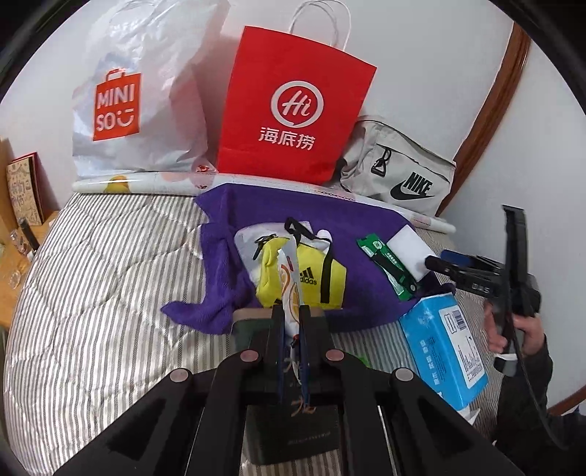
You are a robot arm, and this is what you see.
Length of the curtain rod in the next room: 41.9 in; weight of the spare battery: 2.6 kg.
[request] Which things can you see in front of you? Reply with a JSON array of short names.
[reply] ["white plastic bag with red logo", "red paper bag", "white Nike bag", "purple cloth", "yellow and white bundle", "green packet", "blue box with white label", "dark box", "striped quilted surface", "person's hand", "dark handheld device"]
[request] Which is farther away in this picture, the purple towel seen at (x=227, y=271) or the red paper bag seen at (x=293, y=110)?
[reply] Depth comparison of the purple towel seen at (x=227, y=271) and the red paper bag seen at (x=293, y=110): the farther is the red paper bag.
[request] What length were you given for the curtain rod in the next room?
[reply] 41.9 in
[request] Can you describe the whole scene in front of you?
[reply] A purple cloth is spread on a striped, quilted surface, with a yellow and white bundle and a green packet lying on it. Behind it stand a white plastic bag with a red logo, a red paper bag and a white Nike bag, and a blue box with a white label is at the right. A dark gripper reaches in from the bottom, and a person's hand holds another dark device at the right edge.
